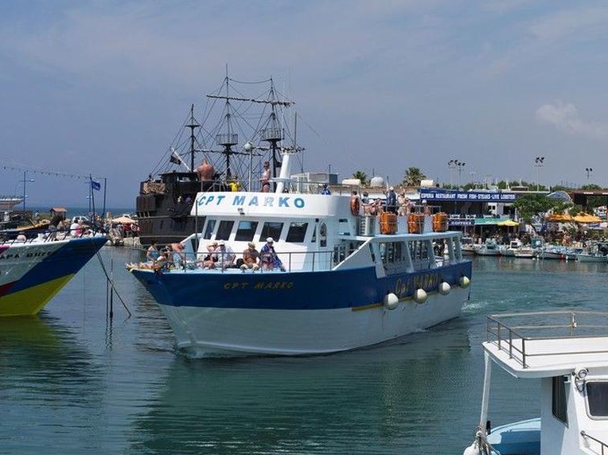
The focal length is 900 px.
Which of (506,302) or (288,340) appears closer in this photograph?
(288,340)

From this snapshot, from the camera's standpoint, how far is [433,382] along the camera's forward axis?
26610 millimetres

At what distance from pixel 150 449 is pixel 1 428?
3.88 m

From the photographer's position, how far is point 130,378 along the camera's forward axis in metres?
26.8

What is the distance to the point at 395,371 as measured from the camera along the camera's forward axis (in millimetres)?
28040

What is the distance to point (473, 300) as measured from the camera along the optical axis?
2004 inches

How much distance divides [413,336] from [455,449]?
648 inches

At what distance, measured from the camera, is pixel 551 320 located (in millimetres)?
41006

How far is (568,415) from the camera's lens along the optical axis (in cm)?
1242

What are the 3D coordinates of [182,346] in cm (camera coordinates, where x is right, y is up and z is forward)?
(-386, -379, 2869)

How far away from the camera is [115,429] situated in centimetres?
2053

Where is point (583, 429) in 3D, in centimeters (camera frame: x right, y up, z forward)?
(379, -273, 1214)

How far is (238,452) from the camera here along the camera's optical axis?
18711 mm

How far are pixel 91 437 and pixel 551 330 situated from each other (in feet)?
81.3

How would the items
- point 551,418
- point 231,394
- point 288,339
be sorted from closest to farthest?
point 551,418, point 231,394, point 288,339

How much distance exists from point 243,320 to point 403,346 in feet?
26.1

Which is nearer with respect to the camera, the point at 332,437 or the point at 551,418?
the point at 551,418

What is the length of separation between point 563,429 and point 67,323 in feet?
99.7

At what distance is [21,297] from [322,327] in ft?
57.0

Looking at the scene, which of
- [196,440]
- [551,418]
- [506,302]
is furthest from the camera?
[506,302]

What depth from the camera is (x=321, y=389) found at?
24.7 m

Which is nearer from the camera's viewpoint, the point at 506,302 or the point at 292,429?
the point at 292,429

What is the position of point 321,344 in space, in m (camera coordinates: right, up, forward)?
(0.58, -3.80, 29.29)
